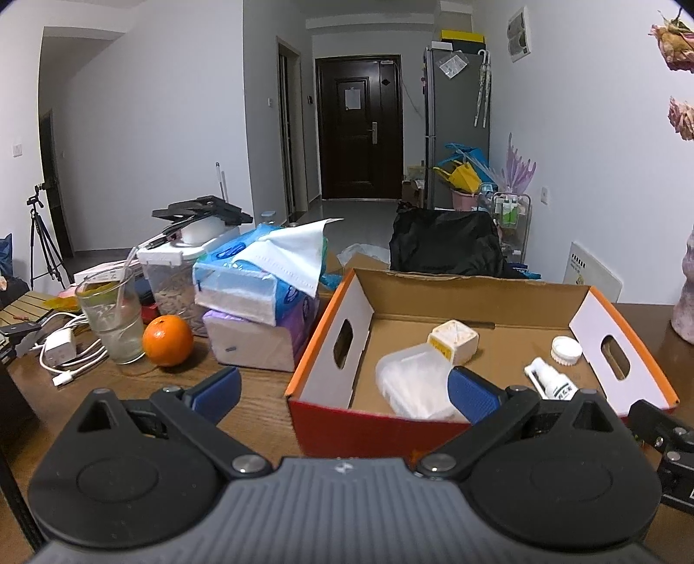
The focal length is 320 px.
> please estimate depth for point [495, 145]
about 224.6 centimetres
> Where along the depth axis is the cream cube-shaped plug located at [453, 341], counting from the camera?
about 31.4 centimetres
> Camera-to-translucent plastic container located at [412, 378] range?
about 26.0 centimetres
> Between the white lid located at [566, 347] and point [550, 145], which is at greater depth?
point [550, 145]
> How far is point [515, 424] to the white lid located at [566, 347]?
about 32.2 centimetres
> Quick check: how far is the cream cube-shaped plug located at [453, 341] from the small white bottle located at [549, 382]?
about 11.0 centimetres
> how far the open cardboard box located at [330, 313] from point [550, 145]
about 165.5 centimetres
